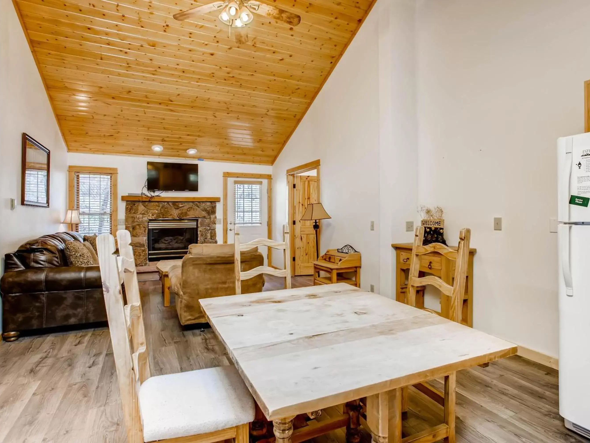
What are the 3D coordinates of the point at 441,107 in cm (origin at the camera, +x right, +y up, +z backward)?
(153, 119, -340)

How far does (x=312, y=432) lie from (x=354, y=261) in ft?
9.03

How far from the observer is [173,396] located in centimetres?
128

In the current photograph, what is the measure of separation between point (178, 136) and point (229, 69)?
78.3 inches

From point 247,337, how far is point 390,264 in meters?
2.68

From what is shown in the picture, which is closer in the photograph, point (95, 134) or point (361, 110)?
point (361, 110)

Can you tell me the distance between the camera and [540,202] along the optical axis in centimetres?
251

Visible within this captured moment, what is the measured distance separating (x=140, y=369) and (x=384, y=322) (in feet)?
3.47

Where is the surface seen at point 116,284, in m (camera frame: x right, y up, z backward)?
(-0.55, -0.20, -1.04)

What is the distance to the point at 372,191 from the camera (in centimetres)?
402

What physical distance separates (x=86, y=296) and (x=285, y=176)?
13.5ft

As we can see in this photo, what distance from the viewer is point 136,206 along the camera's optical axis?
21.6ft

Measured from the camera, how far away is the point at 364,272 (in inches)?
164

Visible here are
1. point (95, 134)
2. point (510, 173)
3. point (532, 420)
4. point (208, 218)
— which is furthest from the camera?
point (208, 218)

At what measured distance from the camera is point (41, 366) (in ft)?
8.55

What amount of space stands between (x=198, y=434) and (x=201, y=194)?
6.28 m

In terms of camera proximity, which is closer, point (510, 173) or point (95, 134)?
point (510, 173)

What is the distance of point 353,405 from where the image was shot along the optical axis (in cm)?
167

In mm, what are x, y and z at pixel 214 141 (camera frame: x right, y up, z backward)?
(-1552, 1544, -6456)

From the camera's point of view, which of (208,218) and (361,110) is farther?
(208,218)

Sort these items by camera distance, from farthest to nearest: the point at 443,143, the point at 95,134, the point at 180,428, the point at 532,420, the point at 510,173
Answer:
the point at 95,134 > the point at 443,143 > the point at 510,173 > the point at 532,420 > the point at 180,428

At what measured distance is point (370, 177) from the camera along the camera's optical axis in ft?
13.2

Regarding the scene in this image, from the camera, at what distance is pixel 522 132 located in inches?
104
